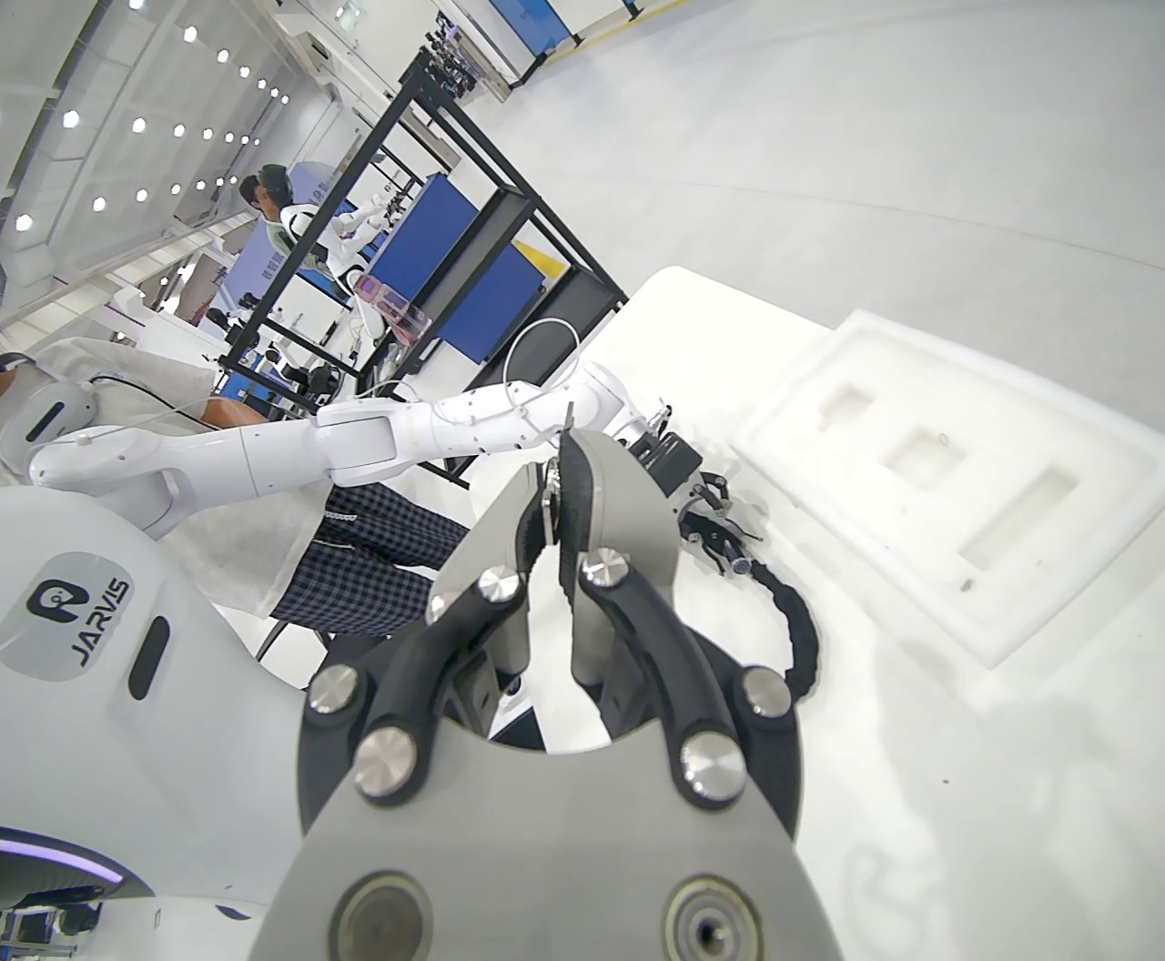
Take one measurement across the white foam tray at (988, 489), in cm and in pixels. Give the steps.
Real span ~ 20.7 cm
Edge pixels: (870, 563), (1031, 374)
Span in pixels = sqrt((1031 - 870)**2 + (563 - 374)**2) = 248 px
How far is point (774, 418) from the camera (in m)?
0.484
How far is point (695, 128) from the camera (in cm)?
216.4
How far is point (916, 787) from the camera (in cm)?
30.3
